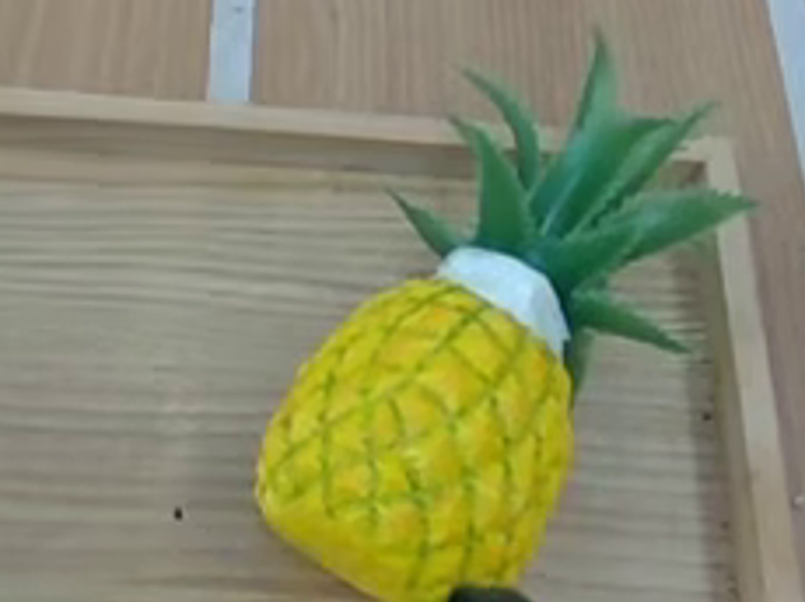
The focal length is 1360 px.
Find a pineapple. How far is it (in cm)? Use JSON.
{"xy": [425, 432], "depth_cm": 25.8}
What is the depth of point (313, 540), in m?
0.268
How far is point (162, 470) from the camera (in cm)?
31.4
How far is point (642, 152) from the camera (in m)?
0.294
